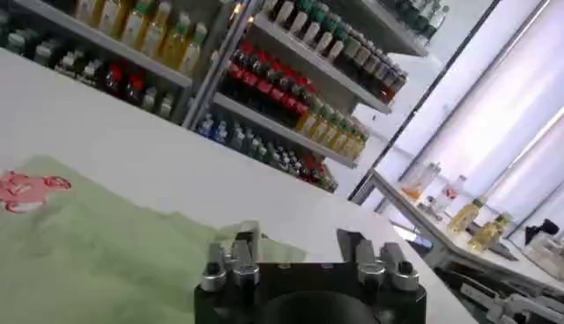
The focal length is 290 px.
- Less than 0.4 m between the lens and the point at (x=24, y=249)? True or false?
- true
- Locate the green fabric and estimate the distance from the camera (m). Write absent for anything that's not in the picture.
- (x=98, y=256), 0.236 m
